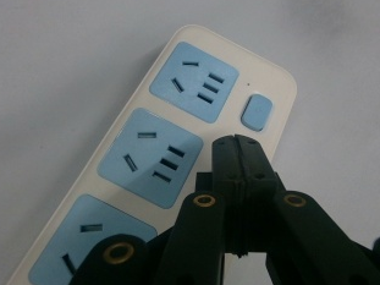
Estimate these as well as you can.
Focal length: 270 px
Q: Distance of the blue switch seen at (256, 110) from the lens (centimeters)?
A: It's about 12.8 centimeters away.
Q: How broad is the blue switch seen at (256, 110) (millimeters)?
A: 12 millimeters, roughly.
